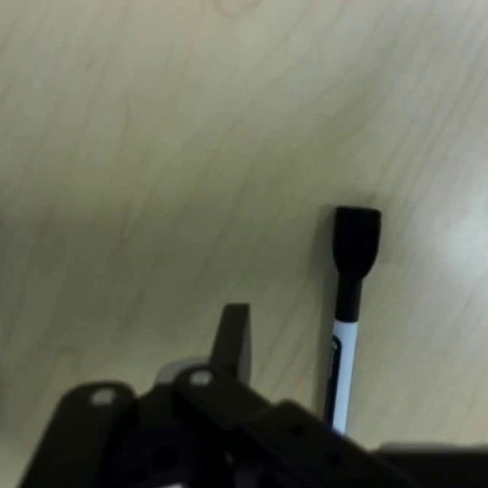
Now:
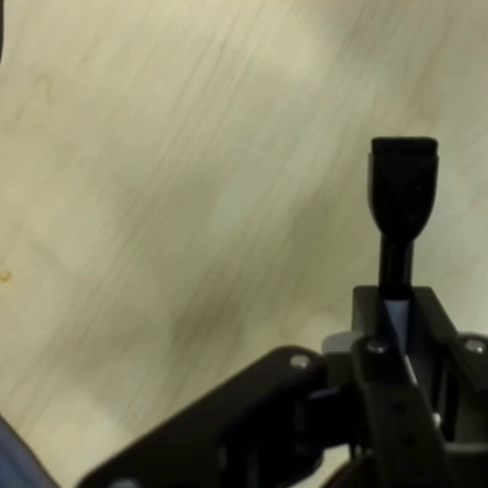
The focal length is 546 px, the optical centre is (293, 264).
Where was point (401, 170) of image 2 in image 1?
moved
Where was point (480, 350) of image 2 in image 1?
on the gripper
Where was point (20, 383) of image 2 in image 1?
out of view
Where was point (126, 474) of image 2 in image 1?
on the gripper
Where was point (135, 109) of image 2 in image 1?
hidden
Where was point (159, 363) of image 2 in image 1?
out of view
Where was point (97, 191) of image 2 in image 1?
hidden
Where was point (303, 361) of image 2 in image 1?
on the gripper
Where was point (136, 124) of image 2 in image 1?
hidden
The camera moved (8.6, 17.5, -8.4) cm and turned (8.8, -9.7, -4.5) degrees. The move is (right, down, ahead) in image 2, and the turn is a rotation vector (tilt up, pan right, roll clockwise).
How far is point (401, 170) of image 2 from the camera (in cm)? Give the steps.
Match in image 1: it moved, so can't triangulate
Depth by eye: about 15.1 cm
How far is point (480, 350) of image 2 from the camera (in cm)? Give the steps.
Match in image 1: it moves with the camera, so can't triangulate
Depth by eye: about 12.6 cm
